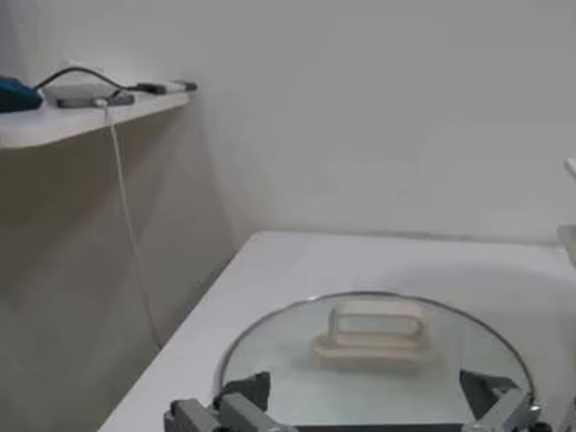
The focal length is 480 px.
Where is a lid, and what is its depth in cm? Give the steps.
Position in the image: (364, 355)
Edges: (226, 358), (520, 358)
Apparent size = 520 − 226 = 294 px
True size ≈ 28.3 cm
Depth = focal length × true size / apparent size = 480 × 28.3 / 294 = 46.2 cm
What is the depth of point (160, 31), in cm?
67.8
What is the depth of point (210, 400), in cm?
41.2
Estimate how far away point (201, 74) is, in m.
0.69
